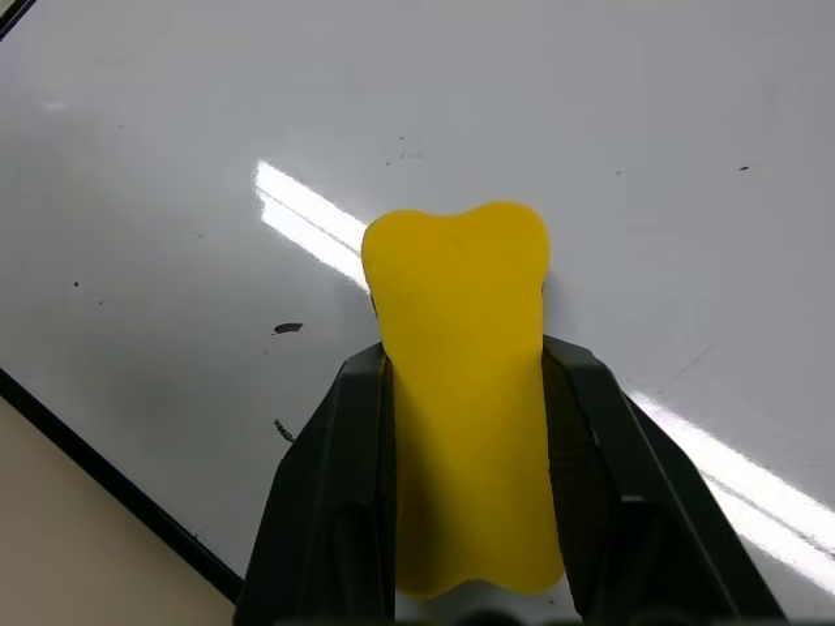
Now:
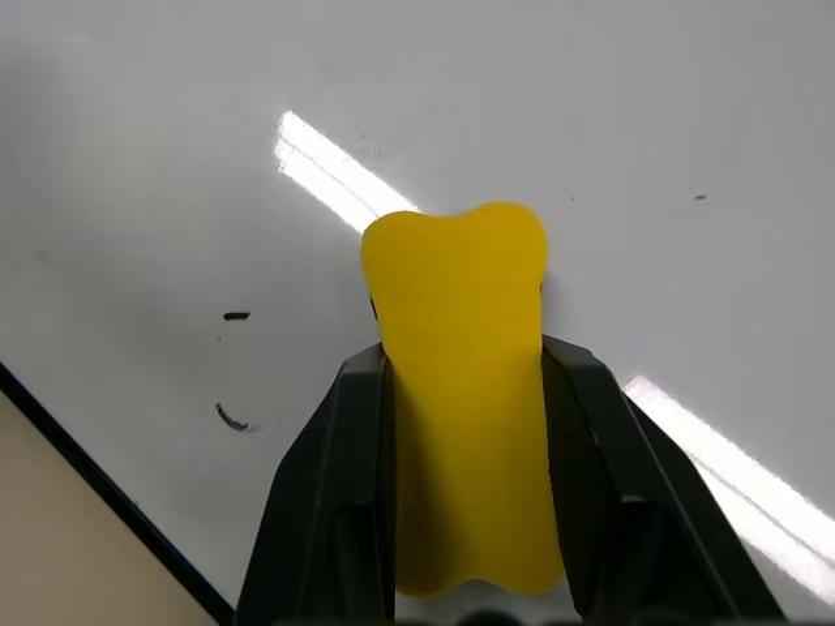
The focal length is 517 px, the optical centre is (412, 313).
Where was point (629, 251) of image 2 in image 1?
[727, 243]
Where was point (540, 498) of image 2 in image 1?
moved
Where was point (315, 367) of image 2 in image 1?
hidden
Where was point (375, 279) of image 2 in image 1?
moved
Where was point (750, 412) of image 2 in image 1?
out of view
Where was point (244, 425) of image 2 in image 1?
hidden
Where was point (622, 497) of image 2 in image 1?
on the gripper
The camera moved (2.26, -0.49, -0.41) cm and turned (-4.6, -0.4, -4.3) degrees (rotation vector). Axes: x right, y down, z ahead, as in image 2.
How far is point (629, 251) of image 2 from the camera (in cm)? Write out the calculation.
Match in image 1: (727, 243)
Lens distortion: small
Without the rotation = (727, 243) rotated by (4.6, 0.4, 4.3) degrees = (742, 224)
Shift in x = 742 - 629 = 113 px
Pixels from centre = 742 - 412 = 330 px
Depth = (focal length * move right - pixels from centre * move ahead) / shift = (517 * 2.26 - 330 * (-0.41)) / 113 = (1168.42 - (-135.3)) / 113 = 1303.72 / 113 = 11.5 cm
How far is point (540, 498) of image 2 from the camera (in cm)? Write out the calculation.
Match in image 1: it moved, so can't triangulate
Depth by eye: about 8.5 cm
